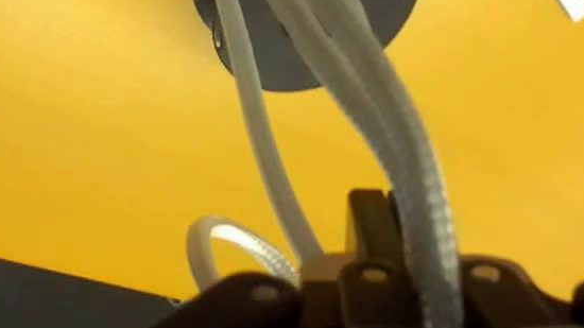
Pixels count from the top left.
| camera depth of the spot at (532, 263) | 1432 mm |
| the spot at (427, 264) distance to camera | 133 mm |
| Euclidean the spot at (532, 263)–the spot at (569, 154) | 321 mm |
